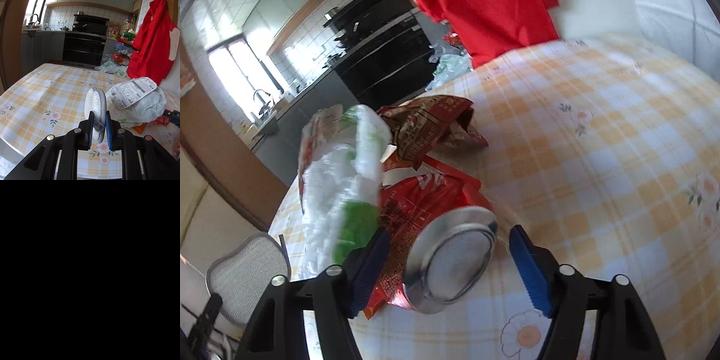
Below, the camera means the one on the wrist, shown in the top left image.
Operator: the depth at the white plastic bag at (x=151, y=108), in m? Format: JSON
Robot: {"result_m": 0.215}
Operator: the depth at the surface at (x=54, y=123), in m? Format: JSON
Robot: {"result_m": 0.242}
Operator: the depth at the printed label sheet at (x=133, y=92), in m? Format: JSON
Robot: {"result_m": 0.280}
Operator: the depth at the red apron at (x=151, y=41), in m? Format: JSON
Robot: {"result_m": 0.456}
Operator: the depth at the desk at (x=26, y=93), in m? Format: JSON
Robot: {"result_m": 0.316}
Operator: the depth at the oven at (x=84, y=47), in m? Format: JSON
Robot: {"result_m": 1.820}
